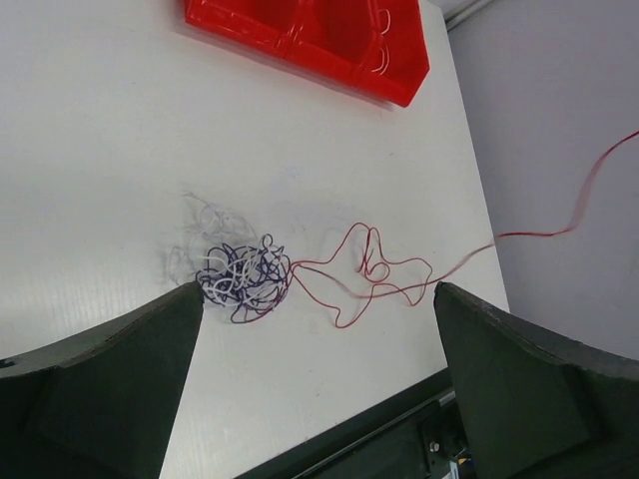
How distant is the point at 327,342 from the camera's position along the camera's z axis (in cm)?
47.0

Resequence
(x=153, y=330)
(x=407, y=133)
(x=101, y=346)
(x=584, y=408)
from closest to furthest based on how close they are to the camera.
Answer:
1. (x=584, y=408)
2. (x=101, y=346)
3. (x=153, y=330)
4. (x=407, y=133)

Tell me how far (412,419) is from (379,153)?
38.7 cm

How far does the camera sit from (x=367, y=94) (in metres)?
0.608

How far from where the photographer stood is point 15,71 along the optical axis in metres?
0.314

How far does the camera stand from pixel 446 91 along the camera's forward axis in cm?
77.6

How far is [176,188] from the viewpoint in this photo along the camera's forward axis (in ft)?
1.256

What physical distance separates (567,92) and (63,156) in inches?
31.81

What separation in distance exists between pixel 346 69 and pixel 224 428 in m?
0.456

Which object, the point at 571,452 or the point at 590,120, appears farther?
the point at 590,120

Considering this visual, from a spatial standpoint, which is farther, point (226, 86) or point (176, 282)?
point (226, 86)

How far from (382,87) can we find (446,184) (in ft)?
0.750

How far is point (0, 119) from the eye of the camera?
0.989ft

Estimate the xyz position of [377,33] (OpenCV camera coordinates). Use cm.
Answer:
(7.4, -28.0, 51.4)

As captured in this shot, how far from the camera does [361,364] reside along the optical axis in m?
0.499

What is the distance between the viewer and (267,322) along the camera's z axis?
42.1 cm

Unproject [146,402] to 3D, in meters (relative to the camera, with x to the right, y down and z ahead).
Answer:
(-0.046, 0.041, 0.102)

